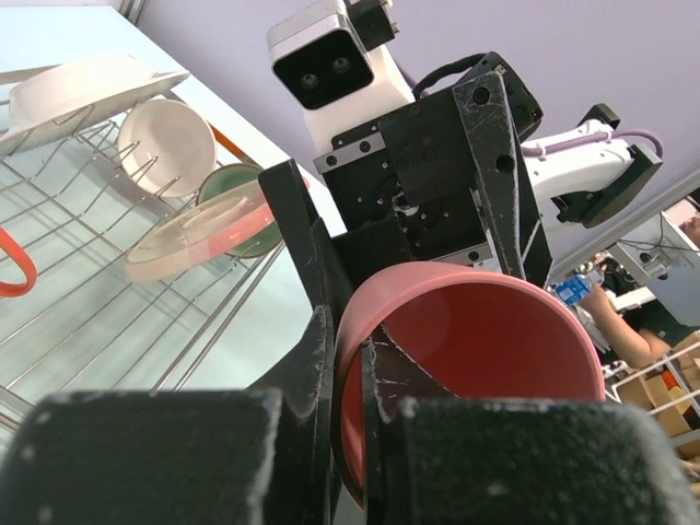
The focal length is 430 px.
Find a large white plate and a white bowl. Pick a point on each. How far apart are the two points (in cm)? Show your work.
Large white plate: pixel (25, 137), depth ≈ 39.4 cm
White bowl: pixel (166, 137), depth ≈ 52.3 cm
Difference across the image ≈ 8.5 cm
Depth difference = 52.3 - 39.4 = 12.9 cm
Distance = √(difference across the image² + depth difference²) = √(8.5² + 12.9²) = 15.4 cm
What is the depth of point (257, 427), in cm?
3.4
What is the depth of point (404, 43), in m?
0.796
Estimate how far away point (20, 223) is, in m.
0.433
